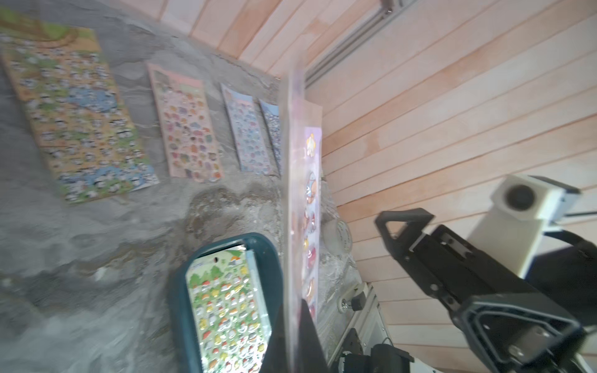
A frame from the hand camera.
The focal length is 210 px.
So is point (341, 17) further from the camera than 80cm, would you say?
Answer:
No
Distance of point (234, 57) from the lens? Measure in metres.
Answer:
About 0.557m
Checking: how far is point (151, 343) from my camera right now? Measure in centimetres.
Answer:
About 24.5cm
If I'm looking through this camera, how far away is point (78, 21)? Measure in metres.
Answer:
About 0.285m
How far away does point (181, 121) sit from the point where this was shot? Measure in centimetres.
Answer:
About 35.7cm
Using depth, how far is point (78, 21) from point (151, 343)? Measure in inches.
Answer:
About 16.0in
